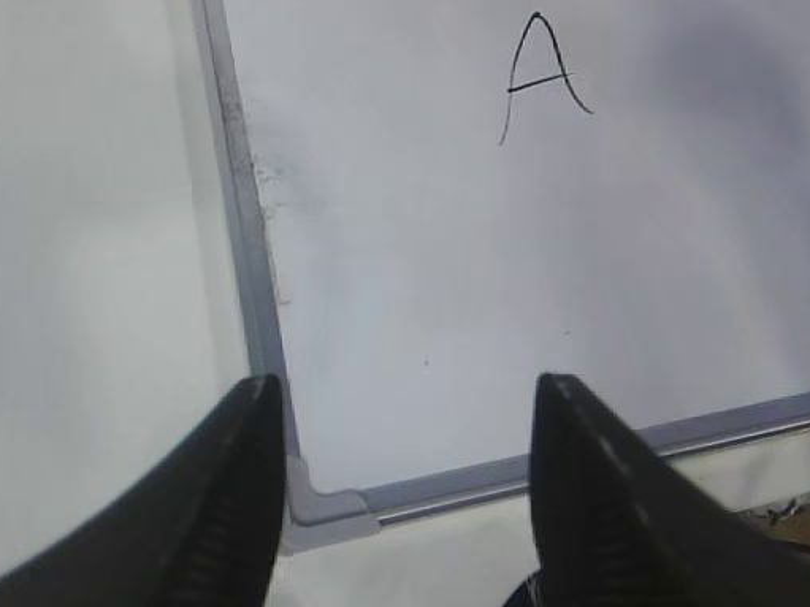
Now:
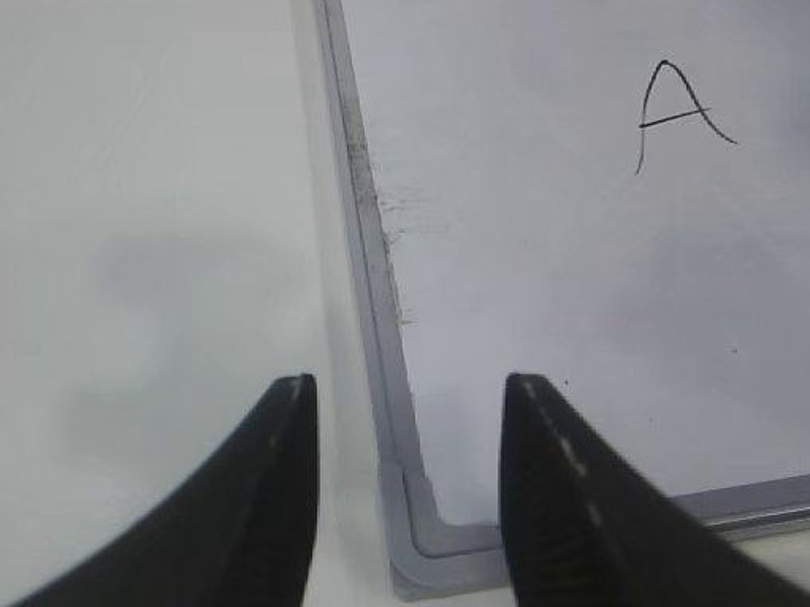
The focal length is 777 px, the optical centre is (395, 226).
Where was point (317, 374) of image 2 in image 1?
[201, 357]
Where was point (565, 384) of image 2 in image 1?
[424, 362]
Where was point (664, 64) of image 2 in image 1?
[536, 17]
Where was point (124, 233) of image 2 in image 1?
out of view
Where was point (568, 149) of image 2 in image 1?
[439, 115]
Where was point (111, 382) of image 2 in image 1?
out of view
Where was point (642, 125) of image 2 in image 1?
[510, 90]
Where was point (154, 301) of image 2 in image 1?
[30, 281]
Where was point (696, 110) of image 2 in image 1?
[560, 74]
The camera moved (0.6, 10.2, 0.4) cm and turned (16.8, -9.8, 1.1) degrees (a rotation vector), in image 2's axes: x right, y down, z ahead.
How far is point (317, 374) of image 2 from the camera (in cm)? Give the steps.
In image 1: (201, 357)
Lens distortion: small
Corrected for the turn = (201, 357) rotated by (-16.8, 9.8, -1.1) degrees = (331, 607)
Shift in y = 607 - 374 = 233 px
Pixels from centre = 607 - 226 = 381 px
Depth = (focal length * move down - pixels from centre * move ahead) / shift = (777 * 10.2 - 381 * 0.4) / 233 = (7925.4 - 152.4) / 233 = 7773 / 233 = 33.4 cm
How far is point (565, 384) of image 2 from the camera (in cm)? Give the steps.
In image 1: (424, 362)
Lens distortion: small
Corrected for the turn = (424, 362) rotated by (-16.8, 9.8, -1.1) degrees = (576, 622)
Shift in y = 622 - 384 = 238 px
Pixels from centre = 622 - 226 = 396 px
Depth = (focal length * move down - pixels from centre * move ahead) / shift = (777 * 10.2 - 396 * 0.4) / 238 = (7925.4 - 158.4) / 238 = 7767 / 238 = 32.6 cm
